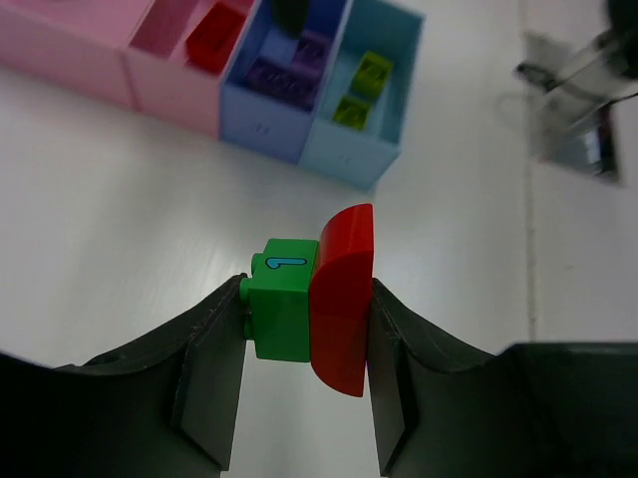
Need depth of the square green brick at (279, 310) from the camera. Tell me briefly. Answer: Measured from the camera, the square green brick at (279, 310) is 5.0 inches away.
Need depth of the rounded red brick at (342, 298) from the camera. Tell me briefly. Answer: Measured from the camera, the rounded red brick at (342, 298) is 4.8 inches away.
how big is the square green brick at (279, 310) lengthwise
Tell me briefly. Answer: The longest visible dimension of the square green brick at (279, 310) is 1.7 inches.
